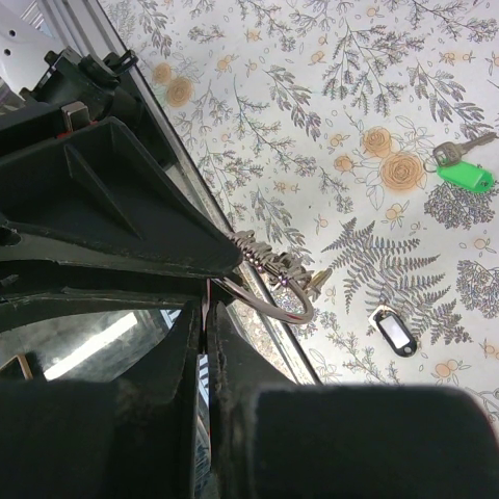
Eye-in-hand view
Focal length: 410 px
Would the green tag at (466,176) mostly fit inside a crop of the image's left half?

No

If this photo were placed immediately to the left of another photo, would the silver key at (449,153) be closer to the join than to this photo's outer edge?

Yes

